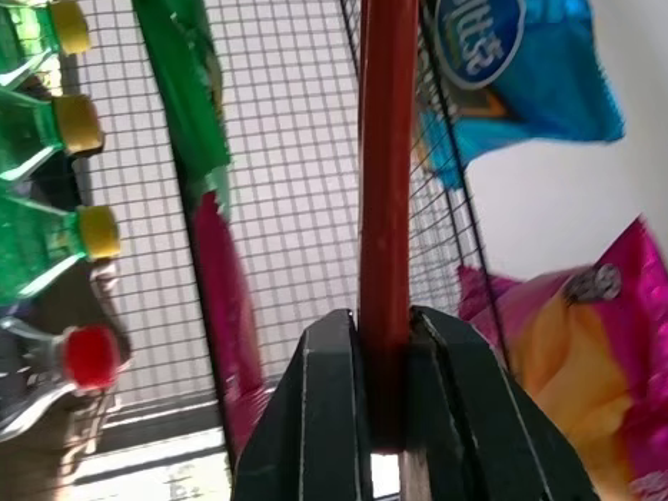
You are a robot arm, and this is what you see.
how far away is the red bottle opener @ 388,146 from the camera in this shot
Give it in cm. 8.3 centimetres
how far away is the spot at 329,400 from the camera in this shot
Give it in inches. 2.8 inches
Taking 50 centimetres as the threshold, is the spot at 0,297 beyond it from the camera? no
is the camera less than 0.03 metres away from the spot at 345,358 no
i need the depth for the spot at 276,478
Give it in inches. 2.4 inches
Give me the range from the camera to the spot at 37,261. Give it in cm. 27.2 centimetres
